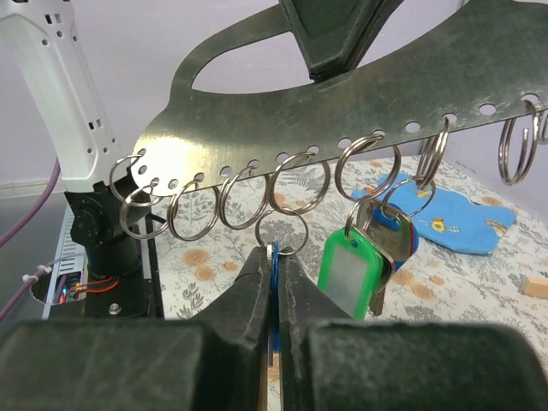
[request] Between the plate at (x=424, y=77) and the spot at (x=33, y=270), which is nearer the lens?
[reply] The plate at (x=424, y=77).
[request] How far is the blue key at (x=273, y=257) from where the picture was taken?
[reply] About 12.9 centimetres.
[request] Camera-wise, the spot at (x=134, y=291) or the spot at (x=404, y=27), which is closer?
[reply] The spot at (x=134, y=291).
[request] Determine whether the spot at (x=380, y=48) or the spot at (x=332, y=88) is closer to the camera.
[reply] The spot at (x=332, y=88).
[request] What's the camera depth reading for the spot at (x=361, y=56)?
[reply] About 13.0 centimetres.
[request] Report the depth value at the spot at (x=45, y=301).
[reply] About 46.5 centimetres.
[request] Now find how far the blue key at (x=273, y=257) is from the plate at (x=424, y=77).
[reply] About 7.5 centimetres.
